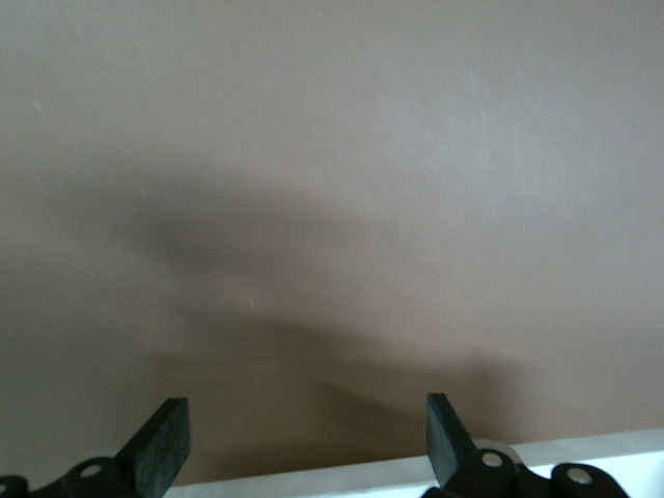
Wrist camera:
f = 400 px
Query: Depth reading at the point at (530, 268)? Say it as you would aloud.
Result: Eight inches
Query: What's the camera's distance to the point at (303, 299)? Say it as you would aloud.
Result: Eight inches
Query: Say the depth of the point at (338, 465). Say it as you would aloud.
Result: Nine inches
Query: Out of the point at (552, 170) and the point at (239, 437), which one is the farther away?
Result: The point at (239, 437)
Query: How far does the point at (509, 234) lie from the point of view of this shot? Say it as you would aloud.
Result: Eight inches
